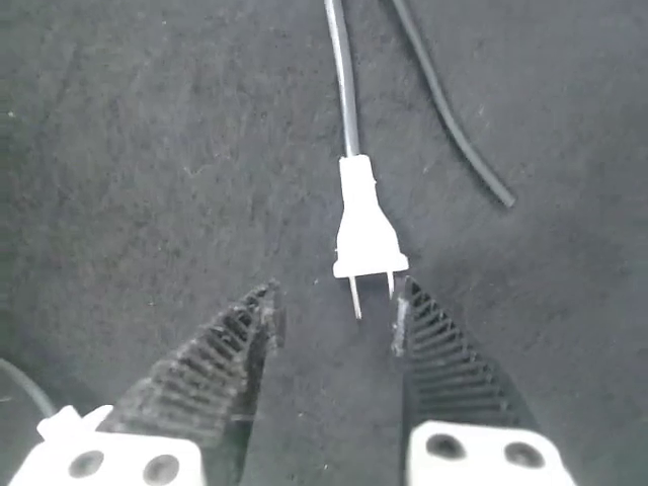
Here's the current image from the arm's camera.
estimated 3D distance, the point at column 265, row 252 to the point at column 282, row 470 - 3 inches
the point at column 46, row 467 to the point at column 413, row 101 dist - 5 inches
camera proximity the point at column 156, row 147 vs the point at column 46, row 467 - the point at column 46, row 467
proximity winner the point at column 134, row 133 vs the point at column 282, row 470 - the point at column 134, row 133
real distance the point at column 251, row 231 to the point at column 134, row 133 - 2 inches
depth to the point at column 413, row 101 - 6 inches
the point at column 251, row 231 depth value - 6 inches
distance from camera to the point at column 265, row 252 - 6 inches
